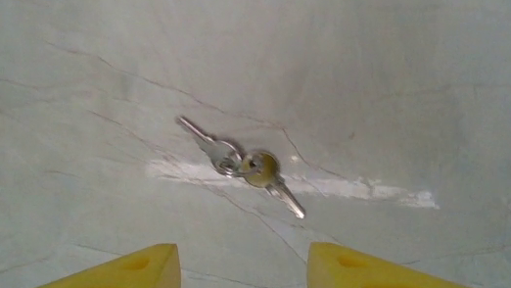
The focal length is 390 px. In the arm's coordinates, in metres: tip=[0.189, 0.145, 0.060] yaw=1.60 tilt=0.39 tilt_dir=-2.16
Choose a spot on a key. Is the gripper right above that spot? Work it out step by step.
Key: at (246, 166)
Where the gripper would land: (286, 182)
Offset right in the image ≈ -0.015 m
Offset up in the image ≈ 0.004 m
Image right, in the arm's axes = (cos(yaw), sin(yaw)) = (cos(1.60), sin(1.60)) = (-0.029, 1.000)
Image up, in the arm's axes = (-sin(yaw), cos(yaw)) = (-1.000, -0.029)
Move = offset right × image right + offset up × image up = -0.015 × (-0.029, 1.000) + 0.004 × (-1.000, -0.029) = (-0.004, -0.015) m
Target = tip + move = (0.189, 0.145) + (-0.004, -0.015) = (0.185, 0.130) m
Length of the move = √((-0.004)² + (-0.015)²) = 0.016 m
Lined up (within 0.02 m)? 0.016 < 0.02, so yes
